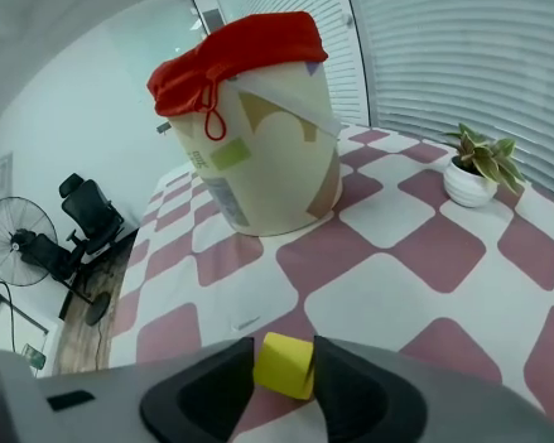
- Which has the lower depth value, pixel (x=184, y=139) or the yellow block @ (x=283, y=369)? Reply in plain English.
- The yellow block @ (x=283, y=369) is closest.
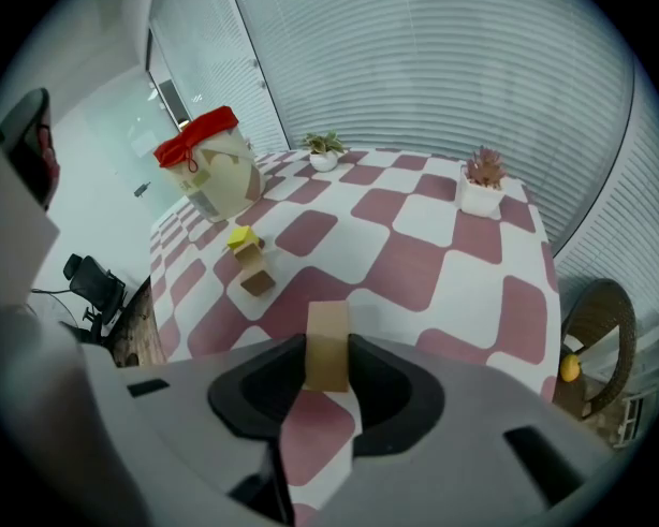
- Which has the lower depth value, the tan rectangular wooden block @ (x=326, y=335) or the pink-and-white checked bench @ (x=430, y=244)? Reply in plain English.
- The tan rectangular wooden block is closest.
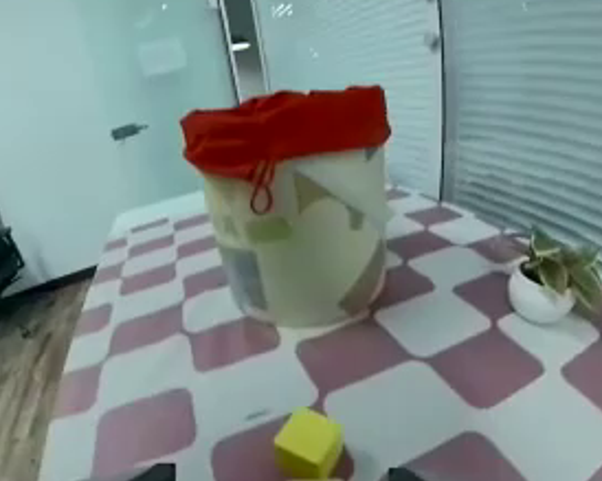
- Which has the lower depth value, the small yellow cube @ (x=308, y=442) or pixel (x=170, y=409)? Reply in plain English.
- The small yellow cube @ (x=308, y=442) is closest.
